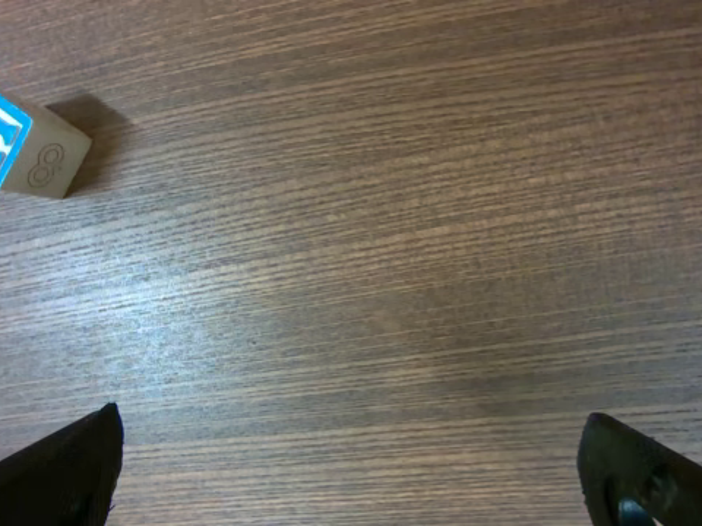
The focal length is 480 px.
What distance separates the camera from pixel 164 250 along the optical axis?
0.193m

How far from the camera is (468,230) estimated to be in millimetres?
172

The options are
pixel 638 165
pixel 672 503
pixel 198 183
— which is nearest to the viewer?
pixel 672 503

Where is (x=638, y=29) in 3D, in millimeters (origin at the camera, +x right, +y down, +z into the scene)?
(99, -80, 161)

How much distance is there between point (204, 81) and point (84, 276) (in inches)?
3.79

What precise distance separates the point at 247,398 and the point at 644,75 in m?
0.186

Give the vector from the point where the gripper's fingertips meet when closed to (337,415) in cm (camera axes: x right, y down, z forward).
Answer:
(-0.5, 2.4, 8.6)

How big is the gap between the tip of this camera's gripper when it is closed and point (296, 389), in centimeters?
9.2

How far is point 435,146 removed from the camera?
17.4 cm

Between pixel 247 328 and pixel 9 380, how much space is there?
0.374 feet

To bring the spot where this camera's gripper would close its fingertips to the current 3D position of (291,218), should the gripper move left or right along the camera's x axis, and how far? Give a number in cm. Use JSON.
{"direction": "left", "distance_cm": 2.3}

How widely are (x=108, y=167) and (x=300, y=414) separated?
129mm

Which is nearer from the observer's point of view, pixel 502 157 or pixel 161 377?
pixel 502 157

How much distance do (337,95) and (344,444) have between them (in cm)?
13.3

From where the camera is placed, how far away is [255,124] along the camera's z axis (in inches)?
7.30

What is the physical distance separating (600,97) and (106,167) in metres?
0.193

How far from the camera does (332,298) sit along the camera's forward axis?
7.12 inches

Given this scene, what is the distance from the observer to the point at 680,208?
15.9cm

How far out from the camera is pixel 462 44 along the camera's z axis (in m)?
0.172

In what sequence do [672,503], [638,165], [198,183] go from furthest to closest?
[198,183] → [638,165] → [672,503]

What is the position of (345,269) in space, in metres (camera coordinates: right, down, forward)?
(-0.002, 0.002, 0.180)

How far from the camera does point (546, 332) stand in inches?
6.59

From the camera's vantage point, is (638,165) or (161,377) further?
(161,377)

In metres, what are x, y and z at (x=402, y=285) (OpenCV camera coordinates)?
(0.019, 0.008, 0.176)

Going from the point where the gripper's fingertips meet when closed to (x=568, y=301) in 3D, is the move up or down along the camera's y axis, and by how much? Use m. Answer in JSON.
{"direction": "up", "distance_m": 0.021}

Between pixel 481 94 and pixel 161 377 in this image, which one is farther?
pixel 161 377

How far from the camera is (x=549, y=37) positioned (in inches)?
6.56
